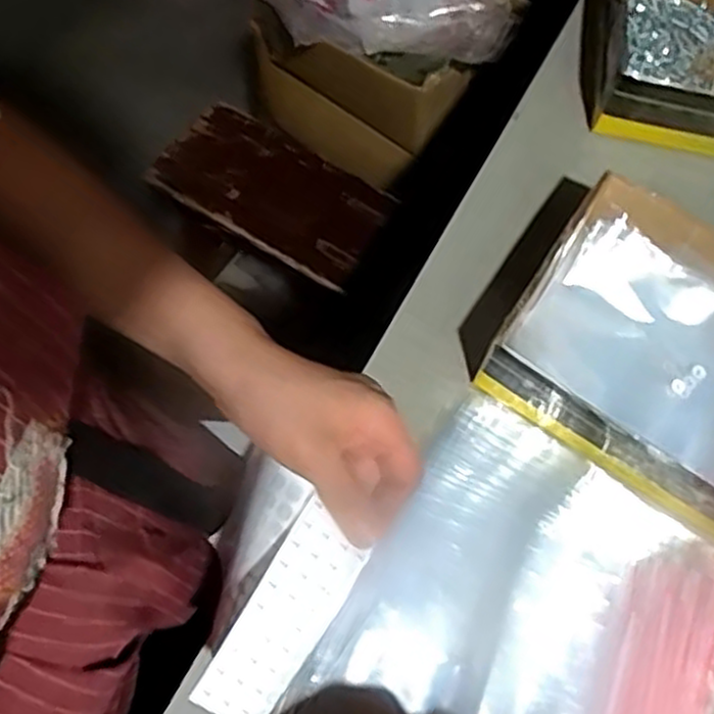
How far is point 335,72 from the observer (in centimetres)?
107.5

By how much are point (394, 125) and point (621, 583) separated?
73.8cm

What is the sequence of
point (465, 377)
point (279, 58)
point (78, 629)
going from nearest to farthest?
point (78, 629), point (465, 377), point (279, 58)

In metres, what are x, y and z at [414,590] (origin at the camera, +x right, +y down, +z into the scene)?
(0.037, 0.148, 0.491)

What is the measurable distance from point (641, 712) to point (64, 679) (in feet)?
1.06

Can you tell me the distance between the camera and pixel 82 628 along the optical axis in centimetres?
39.3

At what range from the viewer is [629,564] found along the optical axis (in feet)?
1.62

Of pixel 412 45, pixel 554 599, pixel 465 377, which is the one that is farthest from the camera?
pixel 412 45

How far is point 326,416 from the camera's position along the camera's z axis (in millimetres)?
392

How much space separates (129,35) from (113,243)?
1.79 meters

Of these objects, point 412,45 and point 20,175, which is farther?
point 412,45

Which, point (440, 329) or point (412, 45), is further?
point (412, 45)

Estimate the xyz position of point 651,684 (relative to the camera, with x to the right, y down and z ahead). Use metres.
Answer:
(0.178, 0.198, 0.462)

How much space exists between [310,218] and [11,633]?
25.36 inches

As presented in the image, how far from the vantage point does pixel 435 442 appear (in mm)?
538

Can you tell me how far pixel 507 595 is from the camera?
1.591 ft

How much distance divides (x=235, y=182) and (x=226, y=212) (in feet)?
0.15

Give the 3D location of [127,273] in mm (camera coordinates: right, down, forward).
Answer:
(-121, -45, 413)

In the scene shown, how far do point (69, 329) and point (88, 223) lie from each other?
9.5 centimetres

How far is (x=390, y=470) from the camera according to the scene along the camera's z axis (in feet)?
1.41

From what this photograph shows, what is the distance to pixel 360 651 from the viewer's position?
0.48 meters

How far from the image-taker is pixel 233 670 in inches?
15.97
